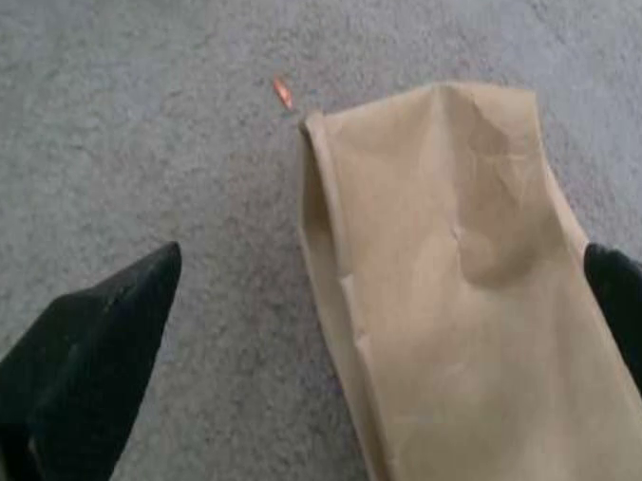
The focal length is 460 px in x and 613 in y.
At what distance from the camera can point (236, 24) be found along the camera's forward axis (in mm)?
211

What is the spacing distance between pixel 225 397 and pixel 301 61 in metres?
0.12

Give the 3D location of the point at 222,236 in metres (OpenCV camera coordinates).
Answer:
(-0.037, -0.001, 0.176)

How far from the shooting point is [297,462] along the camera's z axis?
154 millimetres

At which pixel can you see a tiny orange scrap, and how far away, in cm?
(283, 93), 20.5 cm

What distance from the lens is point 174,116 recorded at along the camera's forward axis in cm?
18.8

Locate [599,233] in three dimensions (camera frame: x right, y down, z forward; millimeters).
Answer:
(139, -3, 223)

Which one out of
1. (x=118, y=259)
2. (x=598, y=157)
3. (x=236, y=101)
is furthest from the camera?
(x=598, y=157)

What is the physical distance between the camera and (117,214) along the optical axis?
0.17 meters

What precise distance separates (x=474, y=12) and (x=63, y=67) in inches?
8.05

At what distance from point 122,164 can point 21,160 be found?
0.03m

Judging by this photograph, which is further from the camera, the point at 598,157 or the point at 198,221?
the point at 598,157

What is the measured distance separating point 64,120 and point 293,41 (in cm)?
9.9

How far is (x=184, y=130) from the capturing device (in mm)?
187

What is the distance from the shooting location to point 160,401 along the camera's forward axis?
0.494ft

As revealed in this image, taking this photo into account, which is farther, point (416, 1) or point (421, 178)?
point (416, 1)

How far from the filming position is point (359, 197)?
134mm

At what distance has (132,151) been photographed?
179 millimetres

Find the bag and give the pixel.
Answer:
(457,315)
